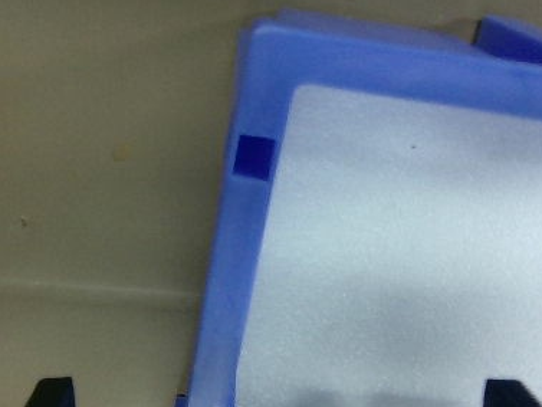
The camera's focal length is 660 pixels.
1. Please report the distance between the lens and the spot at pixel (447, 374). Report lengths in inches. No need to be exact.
13
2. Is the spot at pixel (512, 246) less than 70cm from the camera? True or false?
True.
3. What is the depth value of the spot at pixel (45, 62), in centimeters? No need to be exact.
27
